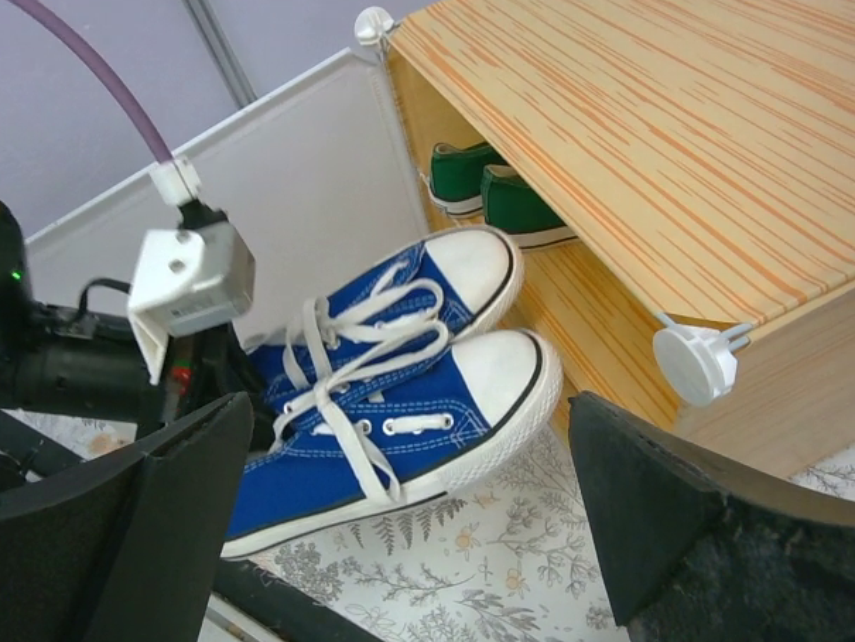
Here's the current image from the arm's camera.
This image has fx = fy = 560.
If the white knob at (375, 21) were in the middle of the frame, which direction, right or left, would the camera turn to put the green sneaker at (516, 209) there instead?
Right
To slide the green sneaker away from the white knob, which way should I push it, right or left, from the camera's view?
Right
